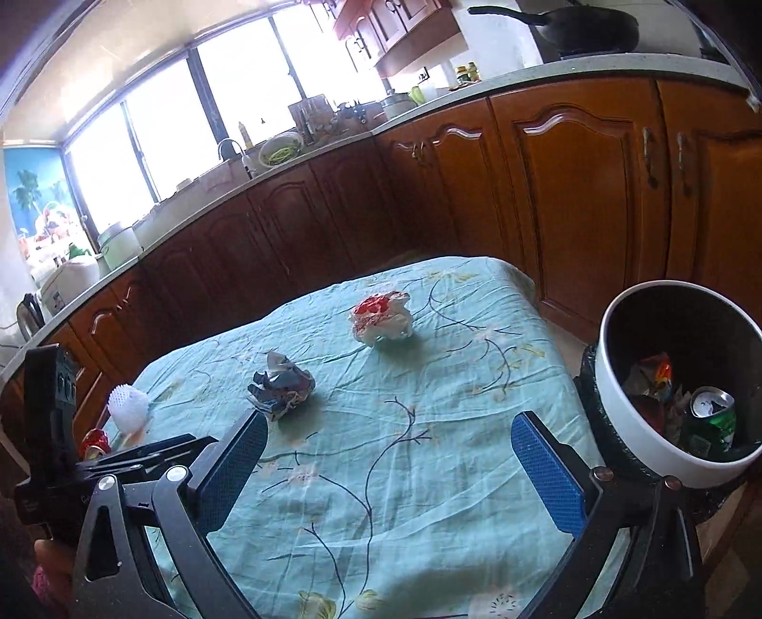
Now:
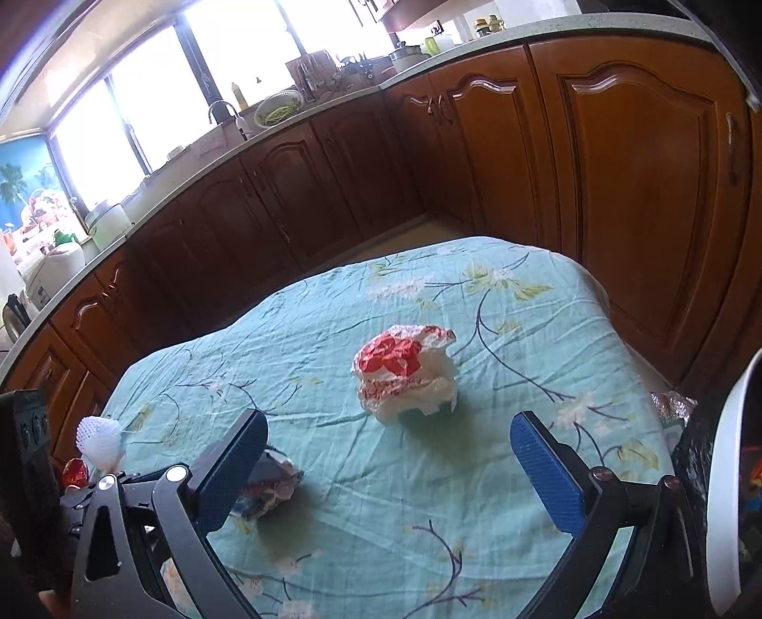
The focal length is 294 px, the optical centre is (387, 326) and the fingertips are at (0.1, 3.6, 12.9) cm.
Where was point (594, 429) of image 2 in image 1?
[497, 340]
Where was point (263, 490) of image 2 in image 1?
[286, 393]
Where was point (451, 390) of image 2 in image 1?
[406, 320]
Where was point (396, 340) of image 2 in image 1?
[374, 297]
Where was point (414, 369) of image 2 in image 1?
[384, 309]
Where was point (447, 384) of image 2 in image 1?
[404, 317]
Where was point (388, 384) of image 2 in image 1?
[370, 318]
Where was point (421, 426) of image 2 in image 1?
[390, 350]
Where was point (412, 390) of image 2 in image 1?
[383, 320]
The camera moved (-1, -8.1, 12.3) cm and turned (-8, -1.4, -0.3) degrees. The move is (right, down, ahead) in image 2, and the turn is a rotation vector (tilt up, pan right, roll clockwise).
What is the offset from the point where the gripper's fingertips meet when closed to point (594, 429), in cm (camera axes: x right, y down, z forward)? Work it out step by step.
Same point in image 1: (497, 340)
Lens distortion: too large to triangulate
Depth by eye: about 12.9 cm
Right of the camera: about 11.8 cm
Down from the camera: about 5.8 cm
Offset = (right, down, depth) - fingertips = (11.8, 5.8, 12.9) - (0.1, 3.6, 12.9) = (11.7, 2.2, 0.0) cm
Is that point where the fingertips would close? no
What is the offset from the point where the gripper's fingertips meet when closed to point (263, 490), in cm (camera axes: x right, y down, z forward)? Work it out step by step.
Same point in image 1: (286, 393)
Lens distortion: too large to triangulate
Depth by eye: about 15.4 cm
Right of the camera: about -7.9 cm
Down from the camera: about 10.4 cm
Offset = (right, down, depth) - fingertips = (-7.9, 10.4, 15.4) - (0.1, 3.6, 12.9) = (-8.0, 6.8, 2.5) cm
Is that point where the fingertips would close? no
